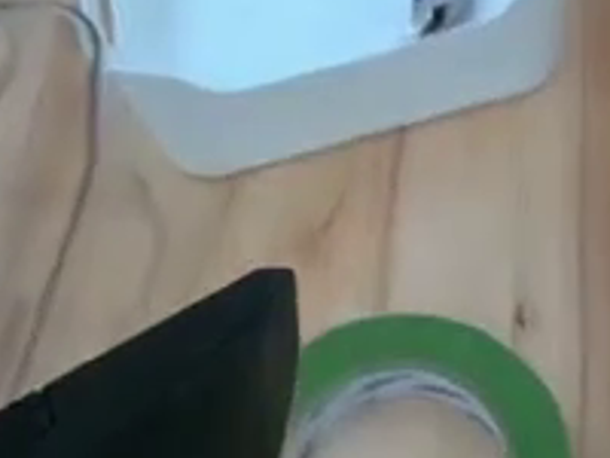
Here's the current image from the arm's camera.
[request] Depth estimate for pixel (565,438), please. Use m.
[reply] 0.33
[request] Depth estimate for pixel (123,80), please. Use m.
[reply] 0.38
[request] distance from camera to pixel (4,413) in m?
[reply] 0.08
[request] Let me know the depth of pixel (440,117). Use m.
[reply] 0.44
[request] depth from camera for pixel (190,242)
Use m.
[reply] 0.43
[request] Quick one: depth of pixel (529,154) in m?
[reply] 0.42
